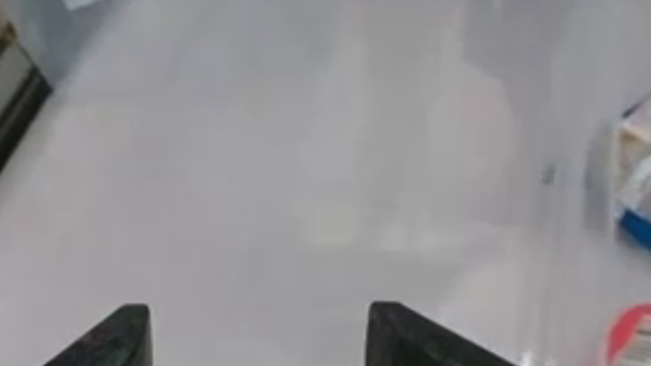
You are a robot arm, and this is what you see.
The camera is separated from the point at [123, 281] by 0.448 m.
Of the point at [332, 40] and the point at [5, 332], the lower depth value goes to the point at [5, 332].
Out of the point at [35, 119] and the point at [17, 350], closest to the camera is the point at [17, 350].
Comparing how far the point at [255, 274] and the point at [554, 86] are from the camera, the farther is the point at [554, 86].
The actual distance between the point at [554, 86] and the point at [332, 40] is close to 0.165 m.
